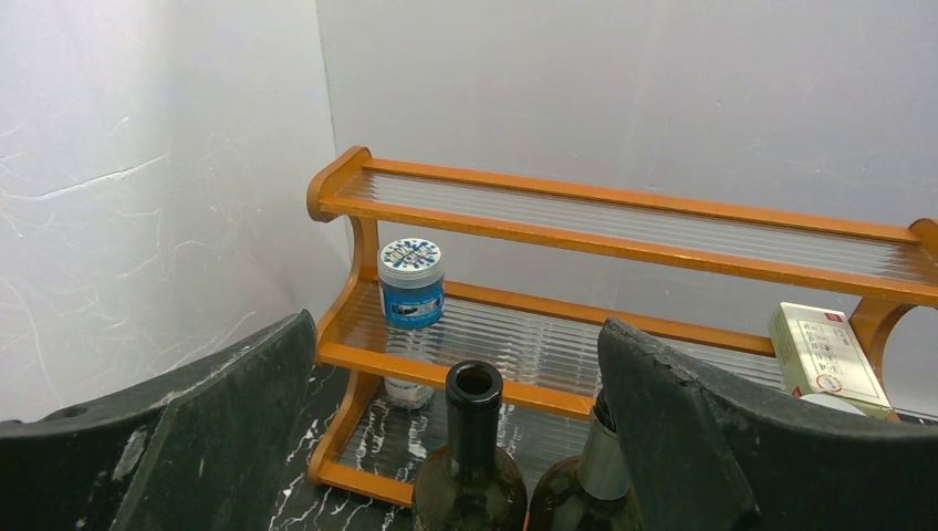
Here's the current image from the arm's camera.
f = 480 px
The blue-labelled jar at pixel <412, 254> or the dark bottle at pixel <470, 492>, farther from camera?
The blue-labelled jar
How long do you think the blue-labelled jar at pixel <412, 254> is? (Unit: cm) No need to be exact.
9 centimetres
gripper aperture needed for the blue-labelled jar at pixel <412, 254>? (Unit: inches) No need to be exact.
2 inches
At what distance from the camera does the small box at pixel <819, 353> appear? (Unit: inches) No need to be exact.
16 inches
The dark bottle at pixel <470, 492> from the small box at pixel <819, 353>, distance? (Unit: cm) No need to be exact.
33 centimetres
